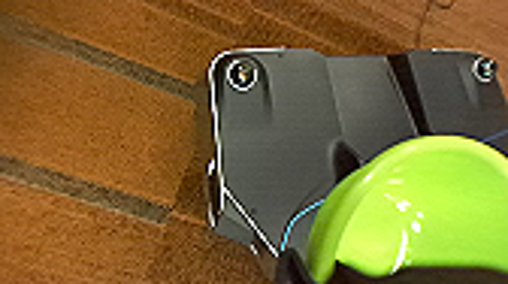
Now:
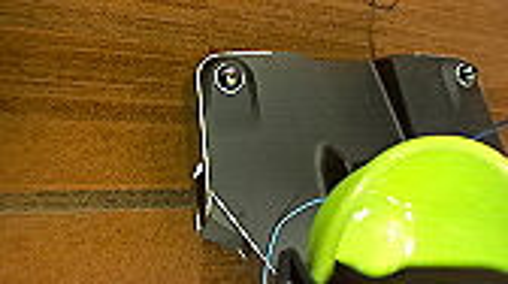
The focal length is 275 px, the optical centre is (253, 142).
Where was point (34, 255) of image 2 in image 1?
[54, 90]
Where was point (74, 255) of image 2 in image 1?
[85, 104]
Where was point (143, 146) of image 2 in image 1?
[176, 37]
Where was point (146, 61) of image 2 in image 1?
out of view
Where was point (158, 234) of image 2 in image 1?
[163, 115]
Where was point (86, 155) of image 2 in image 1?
[125, 26]
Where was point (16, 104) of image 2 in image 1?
out of view
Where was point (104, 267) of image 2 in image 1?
[107, 124]
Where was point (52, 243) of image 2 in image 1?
[72, 86]
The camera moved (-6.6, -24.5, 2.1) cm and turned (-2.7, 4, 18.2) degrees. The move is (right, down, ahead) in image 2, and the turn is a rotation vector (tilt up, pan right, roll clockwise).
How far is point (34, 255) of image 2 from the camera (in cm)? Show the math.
Match in image 1: (54, 90)
Lens distortion: small
With the camera's turn undone = (54, 90) rotated by (2.7, -4, -18.2) degrees = (13, 146)
Shift in y = 146 - 255 = -109 px
Pixels from centre = 146 - 142 = 4 px
Depth = (focal length * move down - pixels from centre * move ahead) / shift = (275 * (-24.5) - 4 * 2.1) / (-109) = (-6737.5 - 8.4) / (-109) = -6745.9 / (-109) = 61.9 cm
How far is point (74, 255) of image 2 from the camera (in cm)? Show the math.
Match in image 1: (85, 104)
Lens distortion: small
With the camera's turn undone = (85, 104) rotated by (2.7, -4, -18.2) degrees = (51, 149)
Shift in y = 149 - 255 = -106 px
Pixels from centre = 149 - 142 = 7 px
Depth = (focal length * move down - pixels from centre * move ahead) / shift = (275 * (-24.5) - 7 * 2.1) / (-106) = (-6737.5 - 14.7) / (-106) = -6752.2 / (-106) = 63.7 cm
